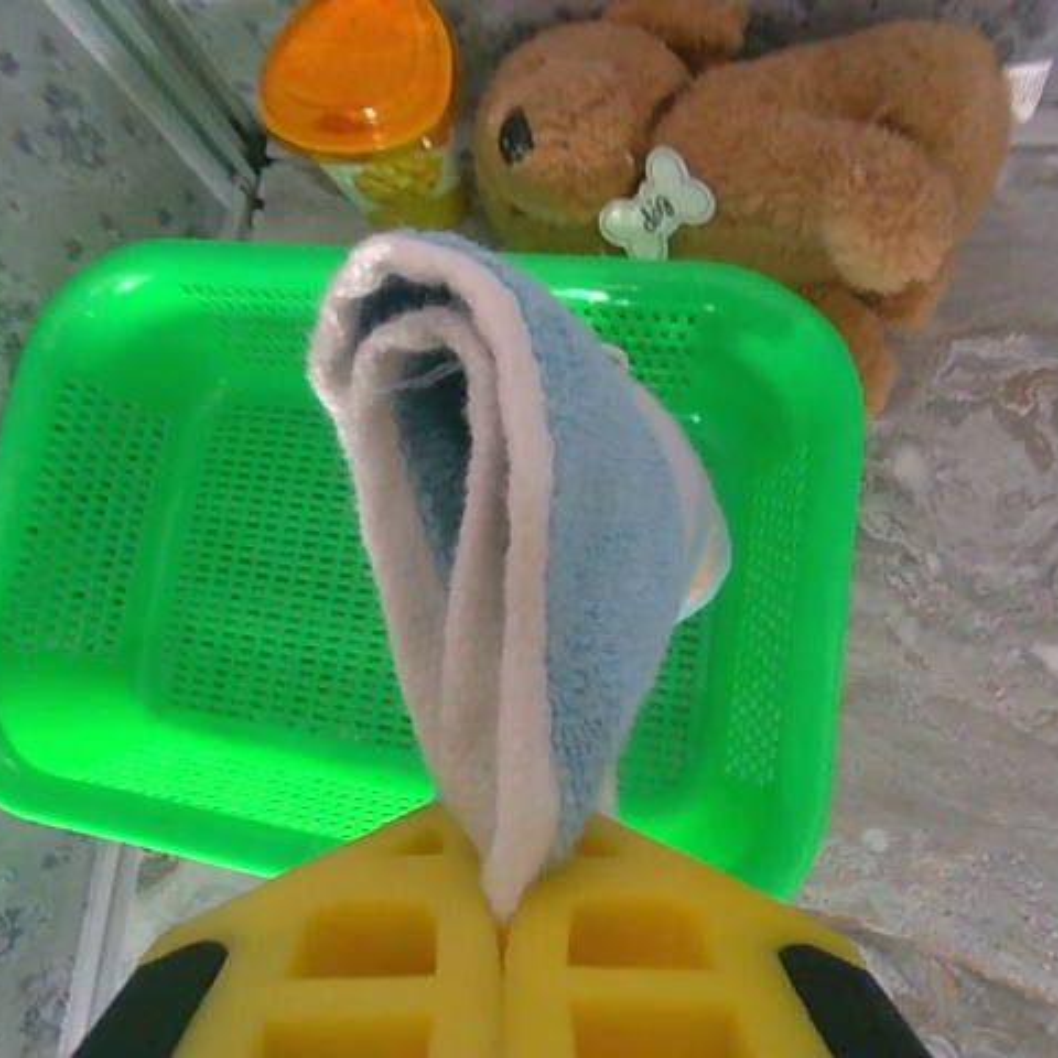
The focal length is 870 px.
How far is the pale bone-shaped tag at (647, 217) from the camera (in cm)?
39.0
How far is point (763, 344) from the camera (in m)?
0.346
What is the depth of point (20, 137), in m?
0.408
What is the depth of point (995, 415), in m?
0.406
